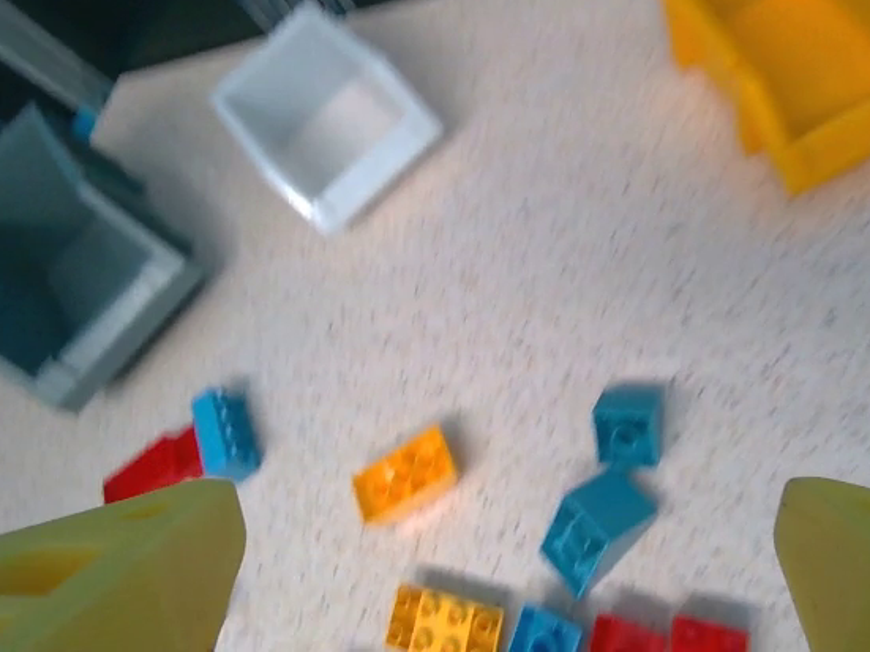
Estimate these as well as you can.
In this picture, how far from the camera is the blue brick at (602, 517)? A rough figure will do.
12 in
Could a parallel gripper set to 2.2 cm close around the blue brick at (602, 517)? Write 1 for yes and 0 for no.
0
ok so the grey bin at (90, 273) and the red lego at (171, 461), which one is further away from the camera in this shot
the grey bin
